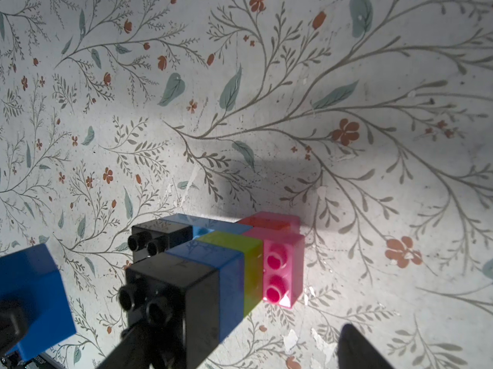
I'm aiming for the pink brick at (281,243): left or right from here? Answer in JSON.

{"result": "right"}

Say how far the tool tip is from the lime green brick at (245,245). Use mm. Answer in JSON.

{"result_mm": 38}

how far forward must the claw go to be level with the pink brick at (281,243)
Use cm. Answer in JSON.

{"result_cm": 4.2}

